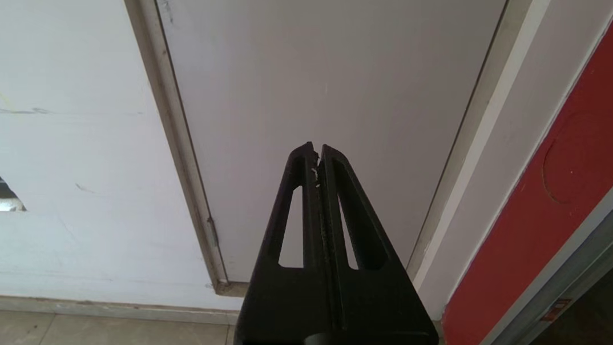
> If I'm looking through this camera, how far away is the tiled floor at pixel 77,340, in mm?
about 1134 millimetres
> If I'm looking through this camera, how far away is the spot at 30,200, in mm?
about 802 millimetres
> If I'm looking through this camera, how far away is the spot at 220,116, in mm?
about 662 millimetres
> If I'm looking through this camera, how far away is the spot at 490,315, in mm?
about 787 millimetres
> If I'm looking through this camera, how far away is the spot at 177,259, in mm?
about 948 millimetres
